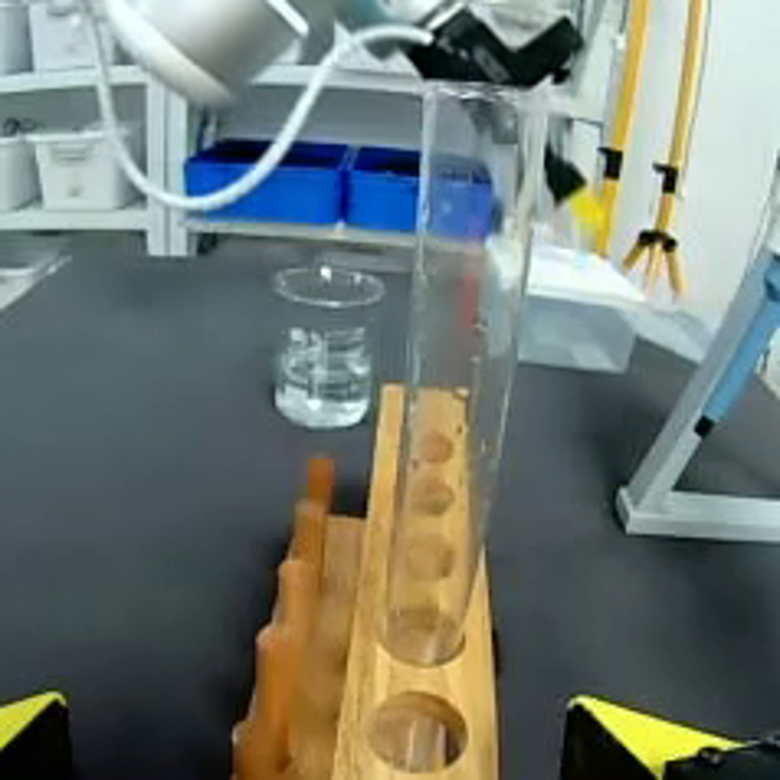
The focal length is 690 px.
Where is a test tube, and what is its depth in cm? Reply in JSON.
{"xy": [480, 198], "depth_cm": 10.5}
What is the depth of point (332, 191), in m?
1.69
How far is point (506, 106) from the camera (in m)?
0.10
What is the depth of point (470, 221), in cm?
10.8
